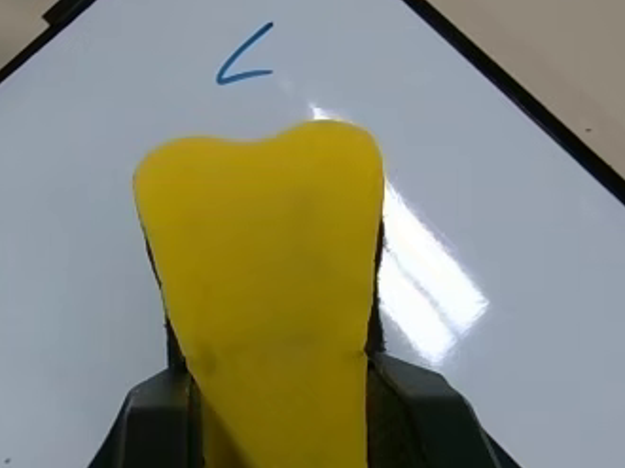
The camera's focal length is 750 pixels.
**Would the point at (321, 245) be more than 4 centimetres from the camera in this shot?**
Yes

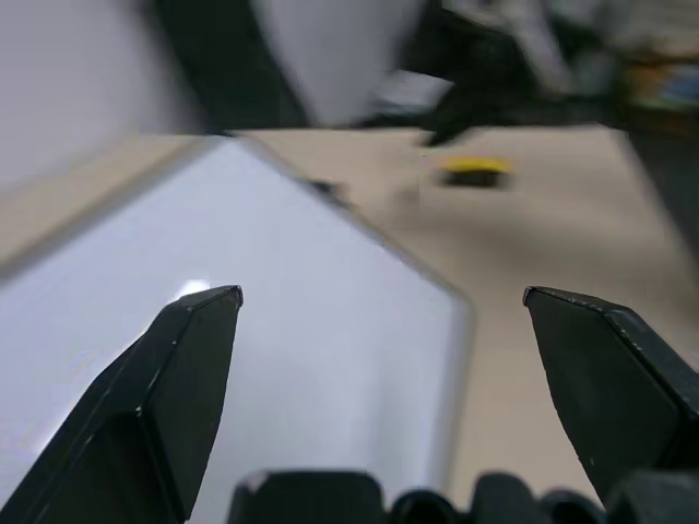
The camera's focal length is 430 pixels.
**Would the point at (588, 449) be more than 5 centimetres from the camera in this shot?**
Yes

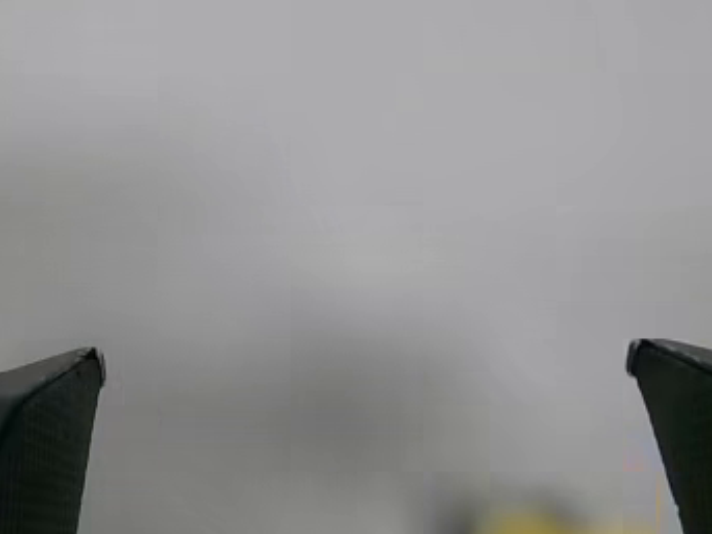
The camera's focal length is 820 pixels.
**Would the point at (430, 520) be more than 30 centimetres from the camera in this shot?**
No

